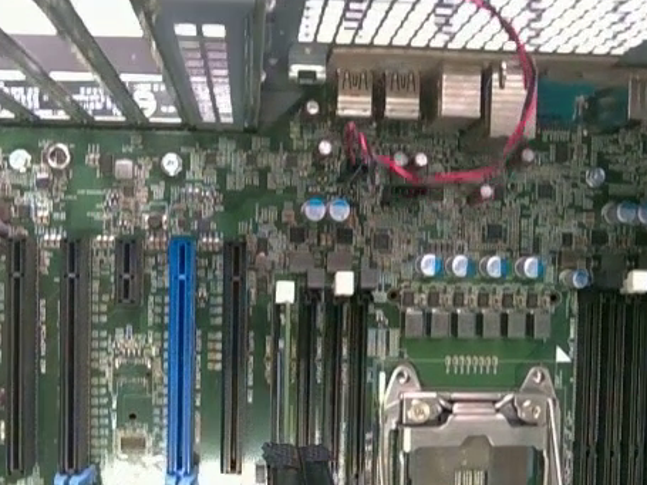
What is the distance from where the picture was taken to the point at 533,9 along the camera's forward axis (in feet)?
0.553

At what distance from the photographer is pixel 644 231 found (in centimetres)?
24.3

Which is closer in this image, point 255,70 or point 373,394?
point 255,70

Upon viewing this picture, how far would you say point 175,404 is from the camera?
20.5cm

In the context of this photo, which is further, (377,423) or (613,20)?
(377,423)

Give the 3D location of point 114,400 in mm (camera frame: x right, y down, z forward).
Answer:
(-82, 62, 210)

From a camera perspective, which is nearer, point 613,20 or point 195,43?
point 195,43

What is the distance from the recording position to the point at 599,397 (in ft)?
0.772

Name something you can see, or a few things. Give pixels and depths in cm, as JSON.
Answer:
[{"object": "green motherboard", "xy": [248, 224], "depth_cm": 22.1}, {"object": "processor socket", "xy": [467, 458], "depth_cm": 22.4}]

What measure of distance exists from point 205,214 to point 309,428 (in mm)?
94

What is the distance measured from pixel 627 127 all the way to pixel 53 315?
23.7cm

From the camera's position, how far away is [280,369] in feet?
0.703

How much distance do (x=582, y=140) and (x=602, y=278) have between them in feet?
0.194

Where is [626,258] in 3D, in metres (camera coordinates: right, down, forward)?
(0.123, 0.007, 0.239)

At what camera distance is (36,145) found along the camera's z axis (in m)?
0.211

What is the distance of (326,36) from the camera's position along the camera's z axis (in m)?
0.184

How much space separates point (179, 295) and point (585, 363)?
6.50 inches

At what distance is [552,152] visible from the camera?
23.9 centimetres
